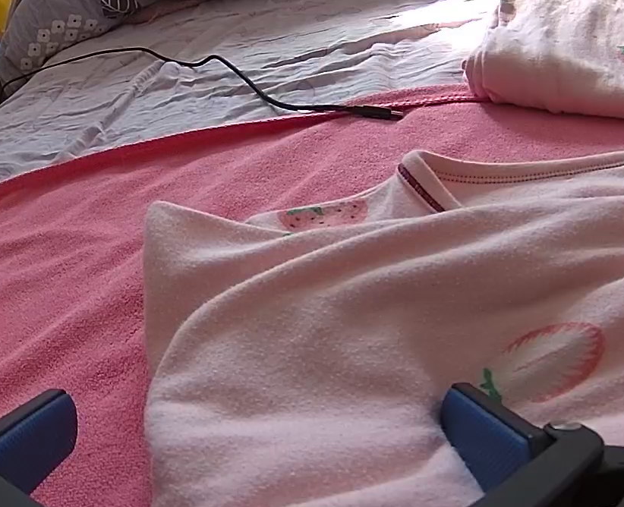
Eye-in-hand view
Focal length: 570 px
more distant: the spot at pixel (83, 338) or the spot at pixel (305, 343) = the spot at pixel (83, 338)
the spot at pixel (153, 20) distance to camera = 0.818m
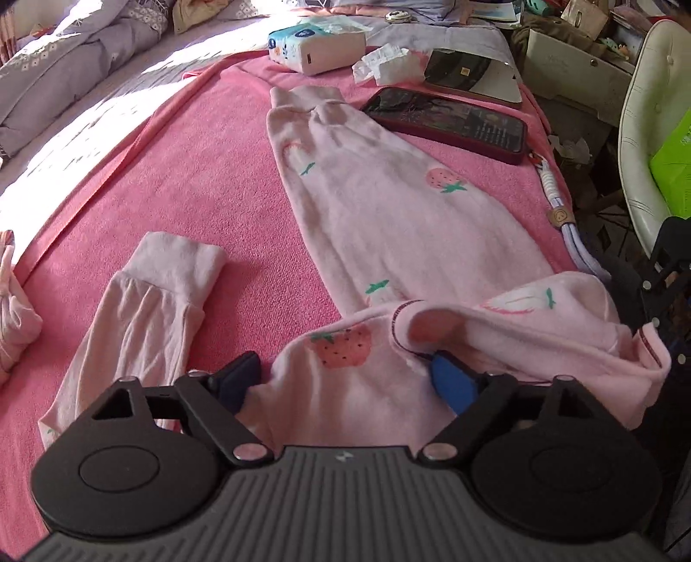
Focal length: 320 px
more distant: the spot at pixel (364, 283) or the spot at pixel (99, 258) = the spot at pixel (99, 258)
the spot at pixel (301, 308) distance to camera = 0.178m
